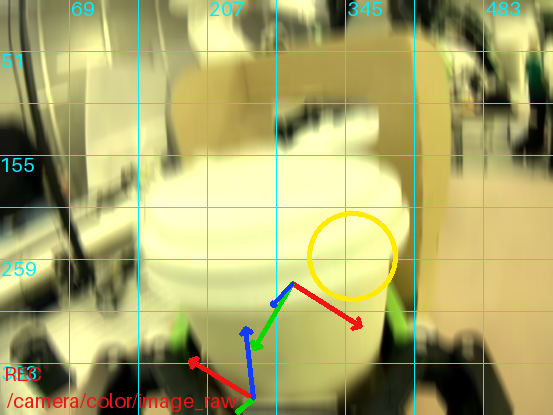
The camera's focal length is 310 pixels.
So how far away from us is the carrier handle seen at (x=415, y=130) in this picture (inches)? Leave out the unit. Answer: 4.7
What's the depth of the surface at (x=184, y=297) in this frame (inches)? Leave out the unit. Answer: 3.0
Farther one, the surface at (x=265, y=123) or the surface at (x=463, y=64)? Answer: surface at (x=463, y=64)
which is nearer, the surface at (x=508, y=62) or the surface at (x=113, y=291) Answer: surface at (x=113, y=291)
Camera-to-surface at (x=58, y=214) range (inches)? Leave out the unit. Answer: 17.5
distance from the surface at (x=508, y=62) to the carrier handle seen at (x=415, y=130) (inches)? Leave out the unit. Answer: 244.9
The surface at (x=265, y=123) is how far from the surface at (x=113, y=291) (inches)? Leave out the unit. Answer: 23.8
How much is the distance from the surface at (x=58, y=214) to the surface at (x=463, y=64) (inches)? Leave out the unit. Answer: 83.0
